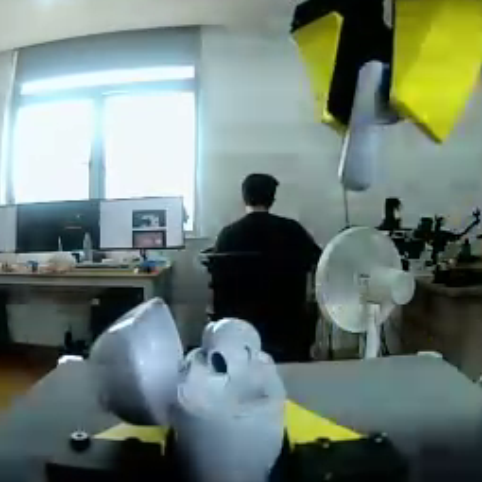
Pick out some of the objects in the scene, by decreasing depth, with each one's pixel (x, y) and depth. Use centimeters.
- computer monitor: [125, 223], 248.4 cm
- computer monitor: [46, 227], 245.8 cm
- black office chair: [261, 290], 185.1 cm
- white electric fan: [360, 276], 115.7 cm

